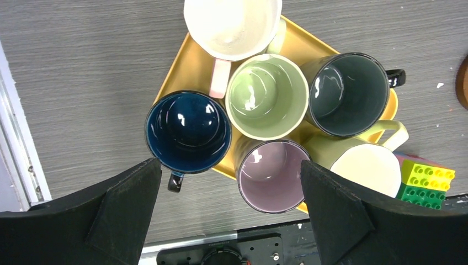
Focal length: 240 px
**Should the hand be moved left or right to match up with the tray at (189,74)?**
left

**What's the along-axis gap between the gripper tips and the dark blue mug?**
13.3 cm

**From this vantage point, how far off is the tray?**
31.5 cm

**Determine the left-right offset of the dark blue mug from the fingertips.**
left: 6.0 cm

